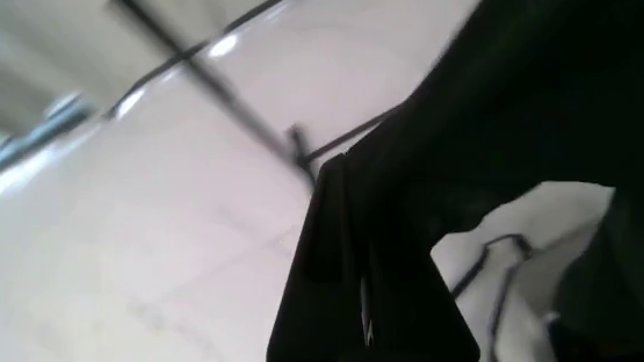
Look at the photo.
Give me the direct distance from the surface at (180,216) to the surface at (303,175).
0.44 metres
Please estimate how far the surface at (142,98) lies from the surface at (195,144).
0.39 metres
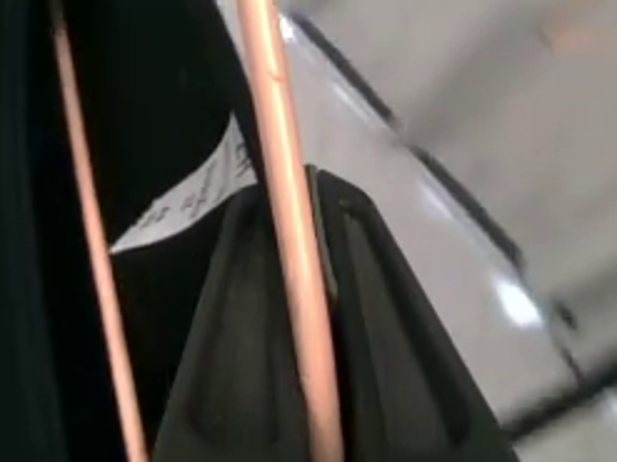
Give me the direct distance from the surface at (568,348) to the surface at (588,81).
0.49 metres
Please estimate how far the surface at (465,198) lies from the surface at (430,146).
0.13 metres
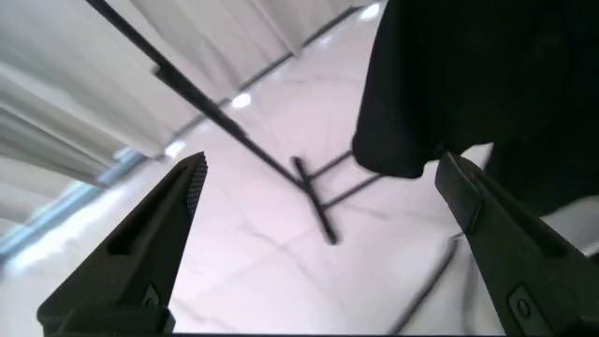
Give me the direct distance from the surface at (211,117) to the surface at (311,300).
0.66 metres
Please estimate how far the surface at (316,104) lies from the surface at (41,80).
1.11 metres
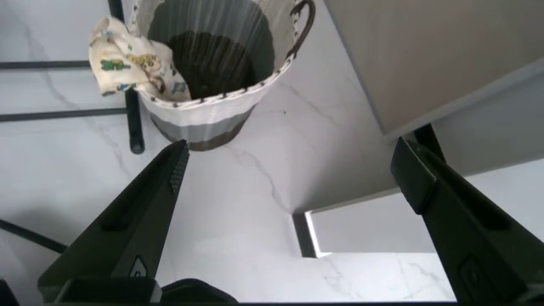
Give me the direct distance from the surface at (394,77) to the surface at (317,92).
0.33 metres
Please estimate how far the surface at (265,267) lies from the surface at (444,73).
0.93 metres
